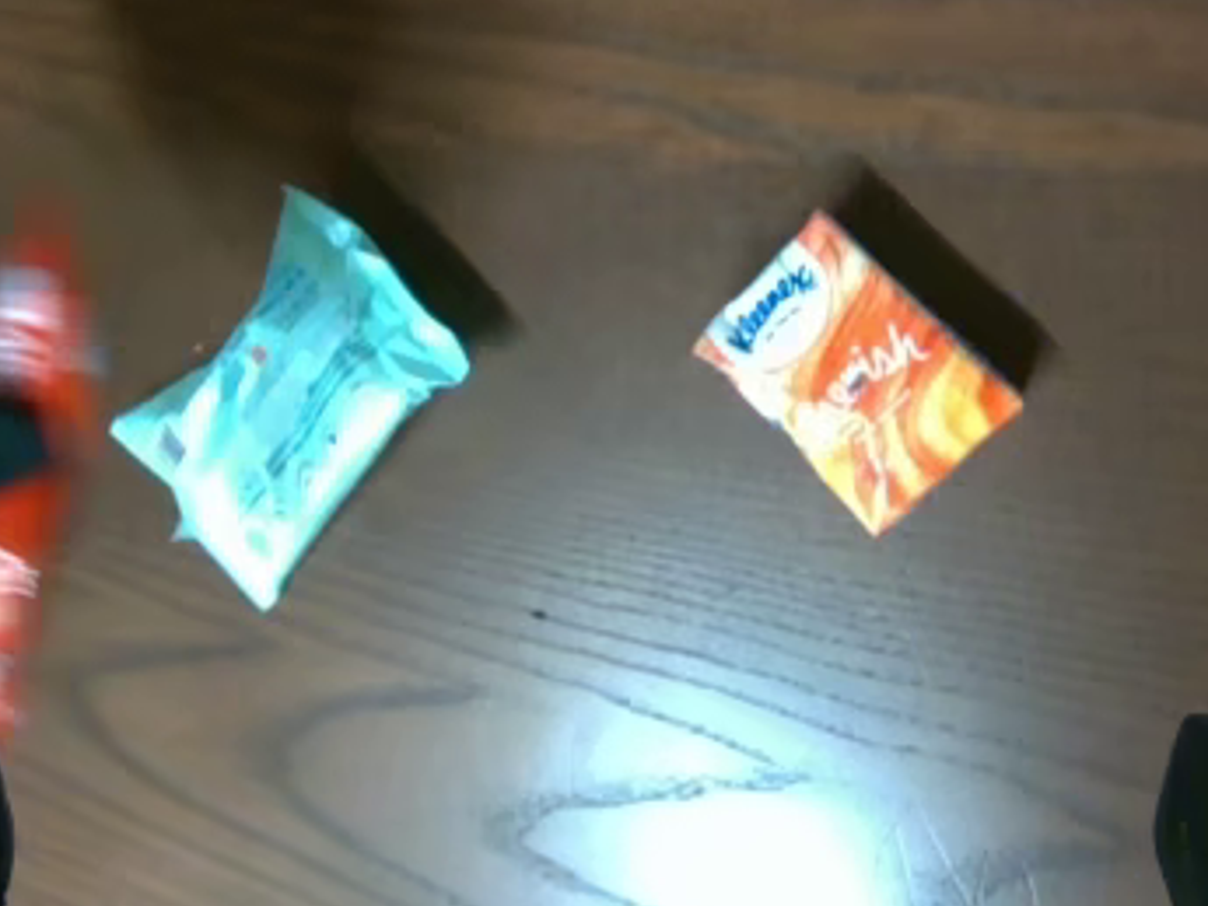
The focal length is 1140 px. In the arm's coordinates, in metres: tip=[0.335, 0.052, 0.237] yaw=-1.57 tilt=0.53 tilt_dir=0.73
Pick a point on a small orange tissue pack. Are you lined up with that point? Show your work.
Small orange tissue pack: pixel (849, 365)
Going straight down, the gripper lands at: (872, 511)
Offset right in the picture ≈ -0.006 m
Offset up in the picture ≈ 0.038 m
Picture right, in the arm's axes = (cos(yaw), sin(yaw)) = (cos(-1.57), sin(-1.57)) = (0.001, -1.000)
Picture up, in the arm's axes = (-sin(yaw), cos(yaw)) = (1.000, 0.001)
Move = offset right × picture right + offset up × picture up = -0.006 × (0.001, -1.000) + 0.038 × (1.000, 0.001) = (0.038, 0.006) m
Target = tip + move = (0.335, 0.052) + (0.038, 0.006) = (0.373, 0.058) m
Length of the move = √(0.038² + 0.006²) = 0.038 m
Lined up (within 0.02 m)? 0.038 ≥ 0.02, so no
